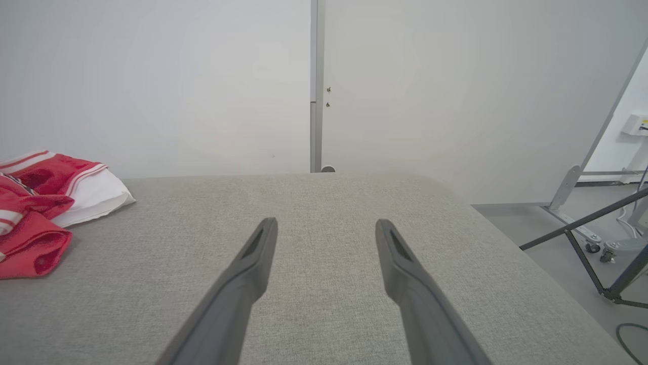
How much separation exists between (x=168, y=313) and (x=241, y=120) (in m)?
0.493

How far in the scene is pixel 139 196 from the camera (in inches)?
14.09

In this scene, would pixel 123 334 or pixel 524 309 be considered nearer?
pixel 123 334

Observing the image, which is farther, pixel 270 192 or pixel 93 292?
pixel 270 192

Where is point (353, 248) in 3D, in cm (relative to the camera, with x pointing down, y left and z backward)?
(7.5, -3.6, -28.3)

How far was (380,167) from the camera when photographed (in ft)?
2.656

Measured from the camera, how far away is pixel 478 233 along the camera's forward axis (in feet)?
1.113

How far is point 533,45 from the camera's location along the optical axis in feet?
2.140

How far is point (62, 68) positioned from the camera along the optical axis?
503 mm

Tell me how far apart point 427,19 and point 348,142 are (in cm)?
36.6

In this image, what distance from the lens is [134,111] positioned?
1.880 ft

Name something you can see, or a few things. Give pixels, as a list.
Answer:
- garment (35, 198)

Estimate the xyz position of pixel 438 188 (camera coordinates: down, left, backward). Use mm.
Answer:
(12, -213, -453)

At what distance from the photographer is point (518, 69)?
2.244 feet

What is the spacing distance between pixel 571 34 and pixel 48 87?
1.311 m

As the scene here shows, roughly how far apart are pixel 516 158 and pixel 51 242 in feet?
3.750

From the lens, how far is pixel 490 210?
1.074 metres

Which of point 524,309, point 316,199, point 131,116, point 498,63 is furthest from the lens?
point 498,63
